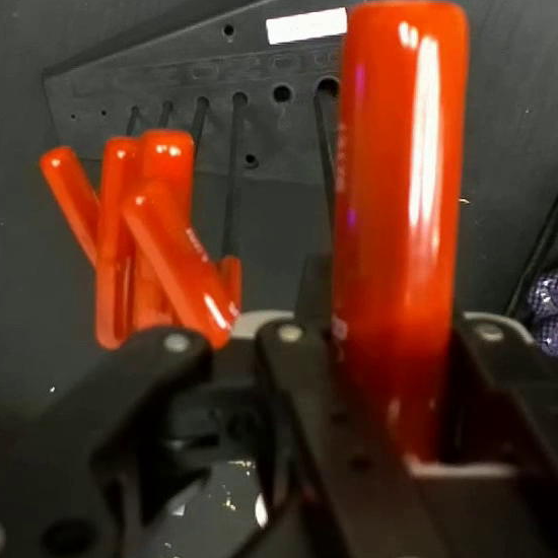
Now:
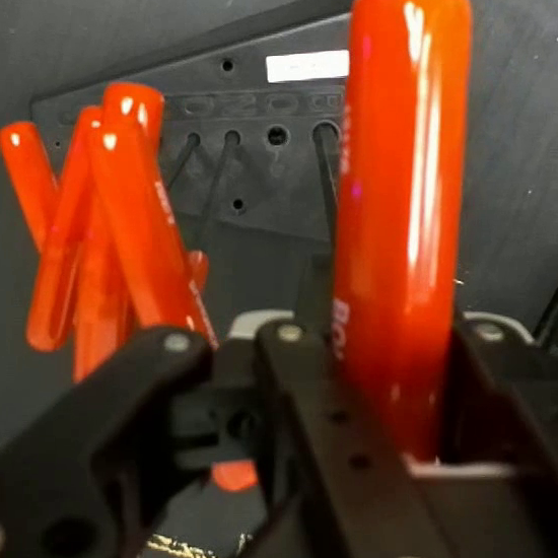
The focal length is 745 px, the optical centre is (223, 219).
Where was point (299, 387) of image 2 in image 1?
on the gripper
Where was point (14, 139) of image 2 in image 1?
[54, 162]
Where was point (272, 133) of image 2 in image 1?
[277, 91]
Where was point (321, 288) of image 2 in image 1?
on the gripper
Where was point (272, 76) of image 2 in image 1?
[273, 38]
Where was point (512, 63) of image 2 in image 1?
out of view
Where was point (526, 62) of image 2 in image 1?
out of view
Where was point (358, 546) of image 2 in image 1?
on the gripper
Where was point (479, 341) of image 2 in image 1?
on the gripper
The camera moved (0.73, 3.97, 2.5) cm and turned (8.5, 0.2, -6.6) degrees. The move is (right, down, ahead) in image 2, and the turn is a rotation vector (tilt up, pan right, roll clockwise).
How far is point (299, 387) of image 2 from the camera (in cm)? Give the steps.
In image 1: it moves with the camera, so can't triangulate
Estimated depth ~ 10.5 cm
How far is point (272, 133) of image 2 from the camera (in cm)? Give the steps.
In image 1: (277, 91)
Lens distortion: small
Corrected for the turn = (277, 91) rotated by (-8.5, -0.2, 6.6) degrees = (282, 209)
Parallax in y = 209 - 133 = 76 px
Pixels from centre = 209 - 219 = -10 px
Depth = (focal length * move down - pixels from centre * move ahead) / parallax = (745 * 3.97 - (-10) * 2.5) / 76 = (2957.65 - (-25)) / 76 = 2982.65 / 76 = 39.2 cm
